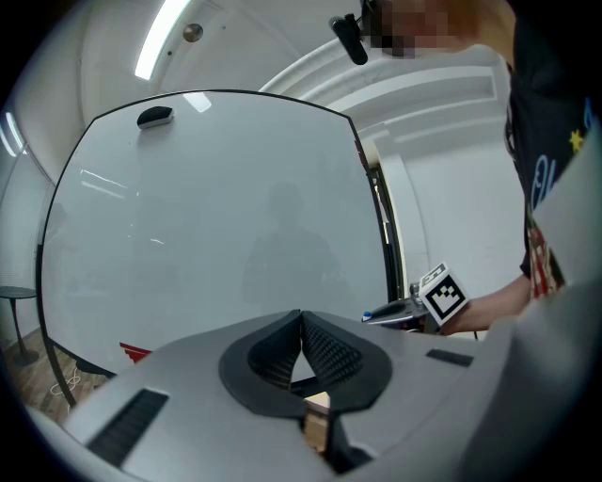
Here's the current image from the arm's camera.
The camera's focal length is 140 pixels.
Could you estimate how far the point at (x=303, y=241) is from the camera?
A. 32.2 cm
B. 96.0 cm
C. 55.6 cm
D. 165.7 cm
A.
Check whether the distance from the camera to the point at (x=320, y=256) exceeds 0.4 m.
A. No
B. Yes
A.
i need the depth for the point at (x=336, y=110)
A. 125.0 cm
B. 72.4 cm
B.
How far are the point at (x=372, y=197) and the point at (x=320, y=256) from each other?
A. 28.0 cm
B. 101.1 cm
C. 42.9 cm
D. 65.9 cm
A.
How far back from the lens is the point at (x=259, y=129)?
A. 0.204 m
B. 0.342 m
B.
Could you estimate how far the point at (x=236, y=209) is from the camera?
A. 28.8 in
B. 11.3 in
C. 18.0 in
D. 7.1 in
B.
